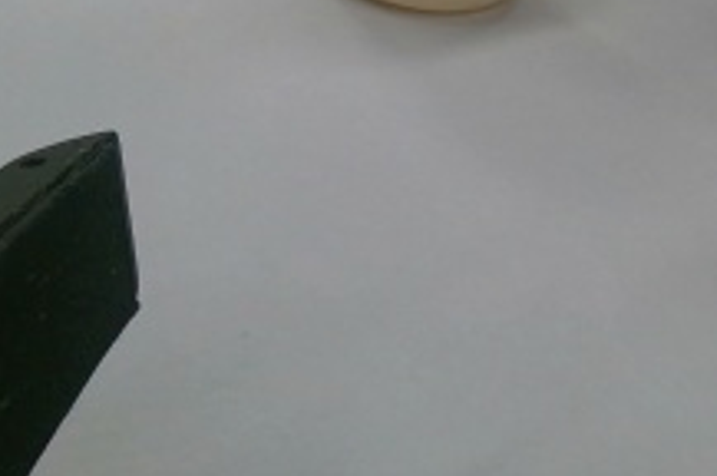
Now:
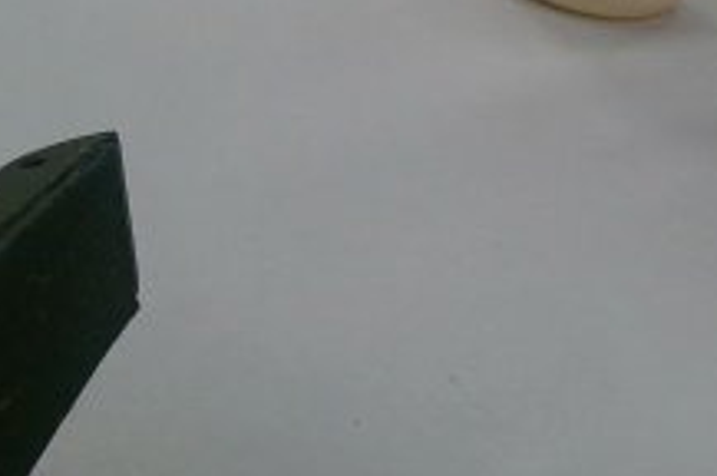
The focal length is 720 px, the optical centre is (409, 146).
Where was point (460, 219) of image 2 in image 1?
[215, 297]
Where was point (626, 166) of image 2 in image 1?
[427, 203]
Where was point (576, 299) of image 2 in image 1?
[334, 391]
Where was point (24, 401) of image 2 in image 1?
on the gripper
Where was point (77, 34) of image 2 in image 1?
out of view
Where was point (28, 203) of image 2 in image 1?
on the gripper
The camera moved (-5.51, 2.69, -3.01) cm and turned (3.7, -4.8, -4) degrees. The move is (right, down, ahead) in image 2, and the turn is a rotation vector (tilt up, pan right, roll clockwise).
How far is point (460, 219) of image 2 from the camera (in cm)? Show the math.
Match in image 1: (215, 297)
Lens distortion: small
Corrected for the turn = (215, 297) rotated by (-3.7, 4.8, 4) degrees = (264, 331)
Parallax in x = 264 - 460 = -196 px
Pixels from centre = 264 - 409 = -145 px
Depth = (focal length · move right - pixels from centre · move ahead) / parallax = (720 · (-5.51) - (-145) · (-3.01)) / (-196) = (-3967.2 - 436.45) / (-196) = -4403.65 / (-196) = 22.5 cm
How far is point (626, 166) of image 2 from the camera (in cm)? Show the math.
Match in image 1: (427, 203)
Lens distortion: small
Corrected for the turn = (427, 203) rotated by (-3.7, 4.8, 4) degrees = (482, 254)
Parallax in x = 482 - 626 = -144 px
Pixels from centre = 482 - 409 = 73 px
Depth = (focal length · move right - pixels from centre · move ahead) / parallax = (720 · (-5.51) - 73 · (-3.01)) / (-144) = (-3967.2 - (-219.73)) / (-144) = -3747.47 / (-144) = 26.0 cm
